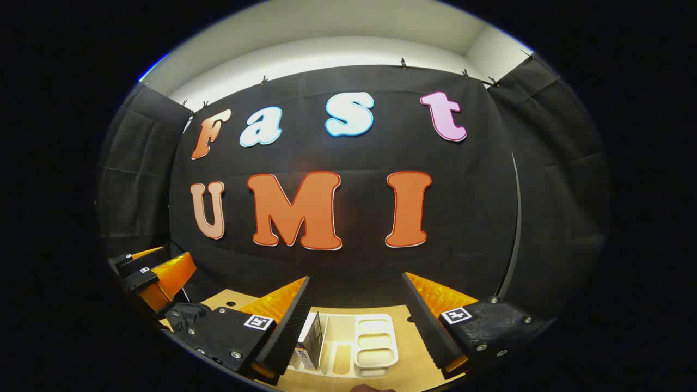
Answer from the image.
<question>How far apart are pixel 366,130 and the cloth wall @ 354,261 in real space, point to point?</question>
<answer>56cm</answer>
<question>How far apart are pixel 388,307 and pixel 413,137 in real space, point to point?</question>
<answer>83cm</answer>
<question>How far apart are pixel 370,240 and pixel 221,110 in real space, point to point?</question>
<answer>106cm</answer>
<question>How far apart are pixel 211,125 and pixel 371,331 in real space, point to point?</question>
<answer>124cm</answer>
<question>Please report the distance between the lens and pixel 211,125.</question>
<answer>65cm</answer>
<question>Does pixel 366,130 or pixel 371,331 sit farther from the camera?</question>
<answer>pixel 366,130</answer>
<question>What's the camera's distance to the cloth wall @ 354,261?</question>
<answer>63cm</answer>
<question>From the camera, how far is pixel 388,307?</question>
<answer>66cm</answer>
